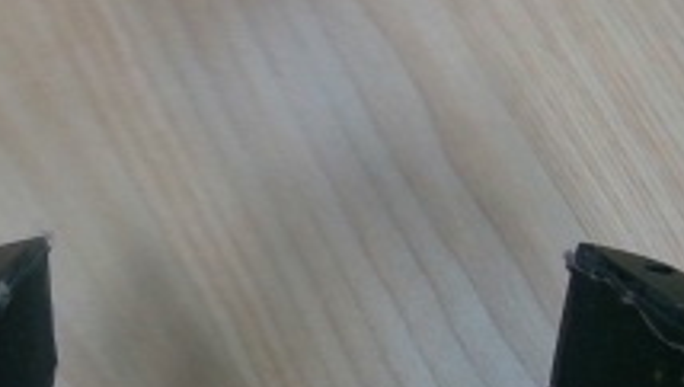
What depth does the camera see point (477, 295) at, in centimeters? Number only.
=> 16.2
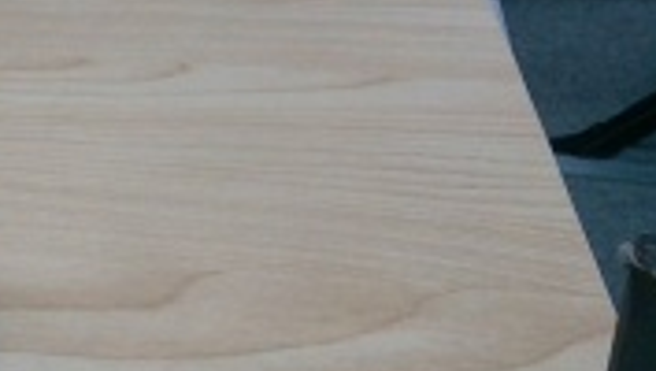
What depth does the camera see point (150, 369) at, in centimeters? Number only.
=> 15.9
